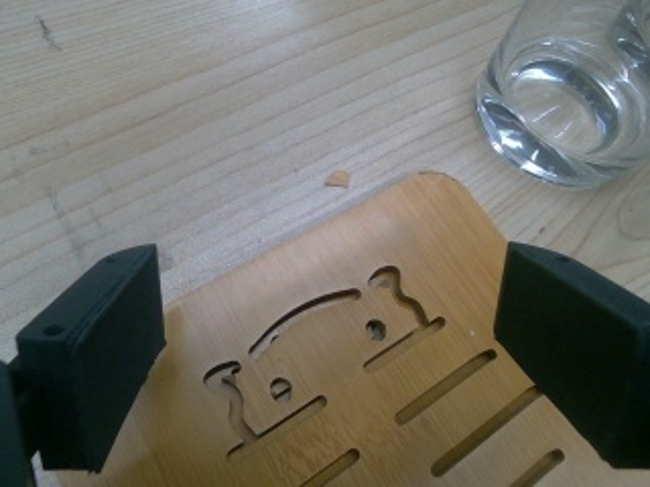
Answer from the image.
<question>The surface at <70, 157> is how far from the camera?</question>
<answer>136 mm</answer>
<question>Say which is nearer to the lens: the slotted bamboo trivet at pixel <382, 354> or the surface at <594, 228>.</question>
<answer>the slotted bamboo trivet at pixel <382, 354></answer>
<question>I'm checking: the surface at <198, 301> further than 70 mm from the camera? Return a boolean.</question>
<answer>true</answer>
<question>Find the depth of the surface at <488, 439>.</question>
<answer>122 mm</answer>
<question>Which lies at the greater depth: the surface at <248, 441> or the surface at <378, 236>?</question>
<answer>the surface at <378, 236></answer>
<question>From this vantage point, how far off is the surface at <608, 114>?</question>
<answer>178 mm</answer>
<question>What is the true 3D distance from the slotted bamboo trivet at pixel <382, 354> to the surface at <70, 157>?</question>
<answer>116 mm</answer>
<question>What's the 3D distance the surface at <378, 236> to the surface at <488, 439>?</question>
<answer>63 mm</answer>
